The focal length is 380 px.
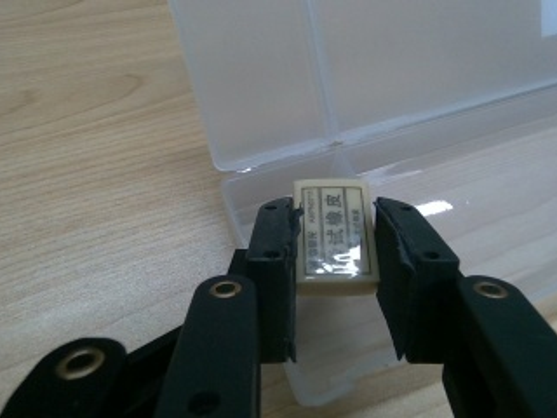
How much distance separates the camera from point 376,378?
112 millimetres

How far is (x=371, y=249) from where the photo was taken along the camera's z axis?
93 millimetres

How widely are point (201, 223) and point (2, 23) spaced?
14.0 centimetres

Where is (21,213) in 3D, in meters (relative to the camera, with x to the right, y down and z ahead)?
(-0.087, 0.002, 0.132)

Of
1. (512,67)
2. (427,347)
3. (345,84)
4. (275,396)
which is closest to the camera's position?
(427,347)

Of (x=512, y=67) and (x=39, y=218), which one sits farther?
(x=512, y=67)

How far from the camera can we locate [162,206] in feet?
0.450

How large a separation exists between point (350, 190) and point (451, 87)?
7.8 cm

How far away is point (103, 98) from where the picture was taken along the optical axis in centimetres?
16.0

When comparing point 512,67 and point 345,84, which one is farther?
point 512,67

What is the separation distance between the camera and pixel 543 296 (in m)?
0.129

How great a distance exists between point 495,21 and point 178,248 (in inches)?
5.90

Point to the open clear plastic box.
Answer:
(486, 164)

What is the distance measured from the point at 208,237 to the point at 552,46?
16.8 cm

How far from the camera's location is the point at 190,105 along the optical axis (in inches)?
6.35

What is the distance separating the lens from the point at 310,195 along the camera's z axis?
10.3cm

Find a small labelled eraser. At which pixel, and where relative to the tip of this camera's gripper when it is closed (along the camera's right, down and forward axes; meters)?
[333, 239], offset (-0.002, 0.000, -0.018)

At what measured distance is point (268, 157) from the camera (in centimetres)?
12.7

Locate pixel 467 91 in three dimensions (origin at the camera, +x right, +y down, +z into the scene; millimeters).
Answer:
(77, -48, 150)
